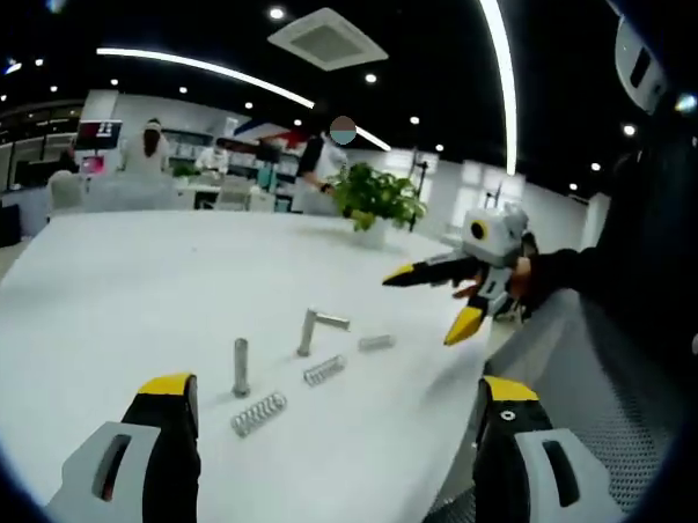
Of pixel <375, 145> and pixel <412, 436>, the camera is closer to pixel <412, 436>.
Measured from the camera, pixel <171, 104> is 3.03 m away.
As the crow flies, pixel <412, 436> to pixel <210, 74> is 5.41 m.
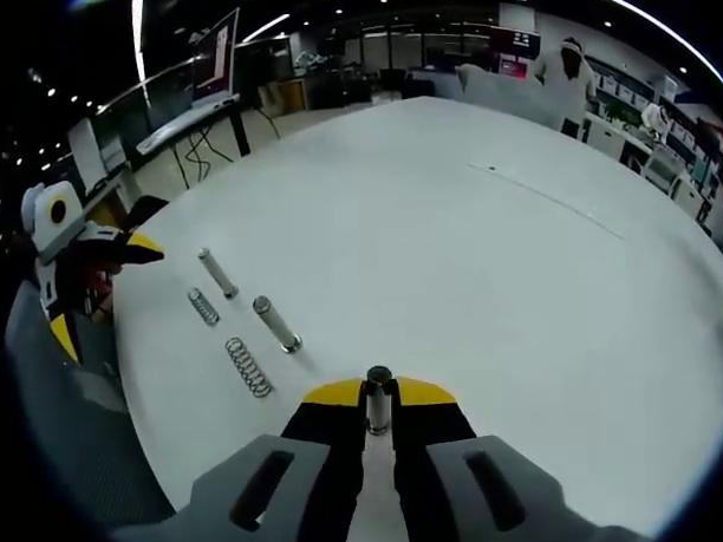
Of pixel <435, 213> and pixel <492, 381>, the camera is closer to pixel <492, 381>.
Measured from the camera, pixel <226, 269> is 0.25 m away.
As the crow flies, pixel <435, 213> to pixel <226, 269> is 0.25 m.
